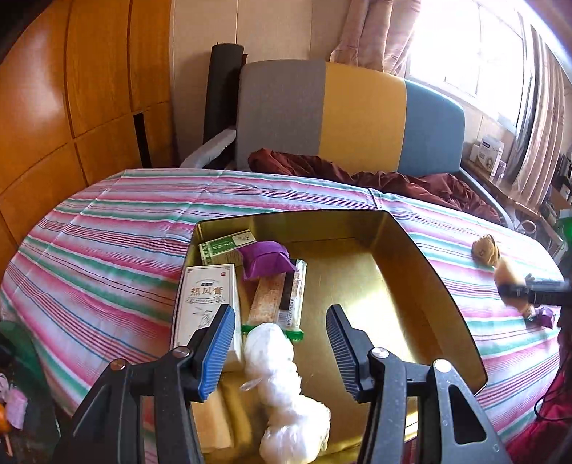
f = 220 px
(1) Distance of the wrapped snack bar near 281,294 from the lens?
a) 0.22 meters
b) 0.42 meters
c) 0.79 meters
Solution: a
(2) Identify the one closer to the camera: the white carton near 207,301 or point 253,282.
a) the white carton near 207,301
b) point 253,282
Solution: a
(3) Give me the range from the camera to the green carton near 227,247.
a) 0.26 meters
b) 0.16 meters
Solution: a
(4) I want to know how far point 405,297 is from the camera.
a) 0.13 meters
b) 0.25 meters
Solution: b
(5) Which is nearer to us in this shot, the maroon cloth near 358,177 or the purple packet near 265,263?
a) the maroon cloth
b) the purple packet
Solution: b
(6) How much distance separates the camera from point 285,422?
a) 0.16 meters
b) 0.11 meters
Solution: b
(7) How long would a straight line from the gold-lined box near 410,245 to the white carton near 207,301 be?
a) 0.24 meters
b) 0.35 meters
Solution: a
